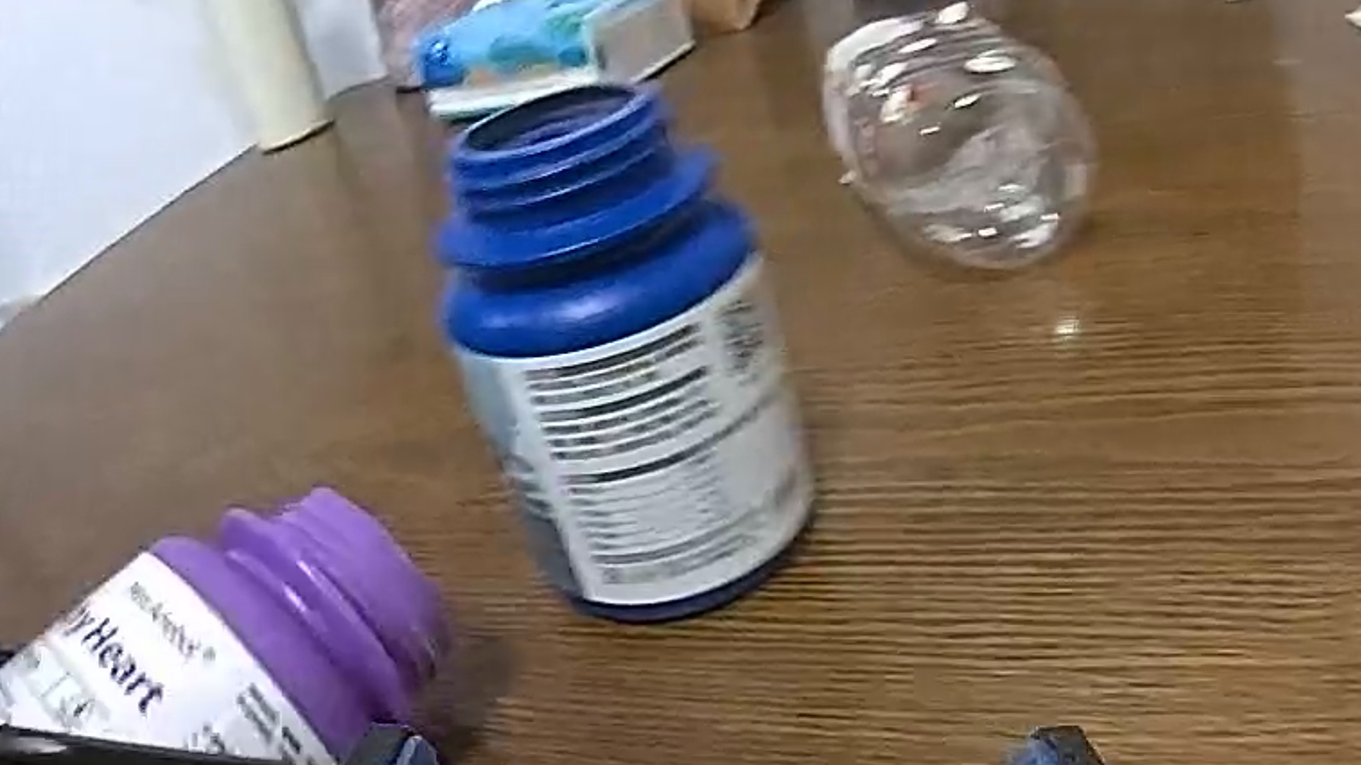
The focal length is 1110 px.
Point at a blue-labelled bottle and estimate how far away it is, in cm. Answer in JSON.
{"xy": [607, 313], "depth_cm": 18.9}
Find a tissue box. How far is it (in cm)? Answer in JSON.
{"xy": [507, 54], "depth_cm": 58.4}
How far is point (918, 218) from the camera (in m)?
0.316
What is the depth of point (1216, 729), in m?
0.170
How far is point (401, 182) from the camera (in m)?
0.559
